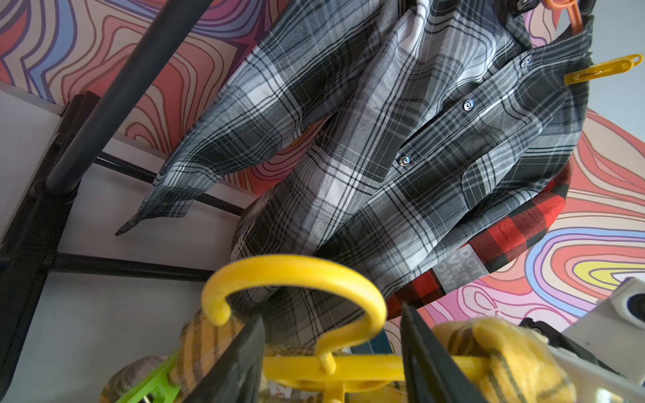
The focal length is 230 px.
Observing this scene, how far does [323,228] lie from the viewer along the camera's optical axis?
0.273m

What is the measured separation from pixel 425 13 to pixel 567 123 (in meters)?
0.235

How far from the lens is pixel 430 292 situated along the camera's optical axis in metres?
0.387

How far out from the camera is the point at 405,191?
0.312 meters

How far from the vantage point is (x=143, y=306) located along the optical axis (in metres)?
0.302

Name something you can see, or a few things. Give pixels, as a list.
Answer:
- yellow hanger (348, 371)
- green pin (150, 380)

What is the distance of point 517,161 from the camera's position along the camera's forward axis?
1.001 ft

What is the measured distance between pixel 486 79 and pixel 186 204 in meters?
0.481

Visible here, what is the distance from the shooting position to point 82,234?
0.291 m

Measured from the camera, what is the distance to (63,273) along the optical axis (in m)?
0.258

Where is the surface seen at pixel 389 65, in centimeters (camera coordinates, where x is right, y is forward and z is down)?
(6.7, 22.8, -12.6)

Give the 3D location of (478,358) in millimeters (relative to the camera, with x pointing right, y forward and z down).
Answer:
(81, 119, 79)

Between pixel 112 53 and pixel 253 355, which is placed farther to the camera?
pixel 112 53

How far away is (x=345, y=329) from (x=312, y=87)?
0.282 meters

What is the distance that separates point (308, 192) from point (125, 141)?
395 millimetres

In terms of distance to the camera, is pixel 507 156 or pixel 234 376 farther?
pixel 507 156

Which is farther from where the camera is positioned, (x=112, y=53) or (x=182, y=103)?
(x=182, y=103)

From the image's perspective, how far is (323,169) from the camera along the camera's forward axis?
25.4cm
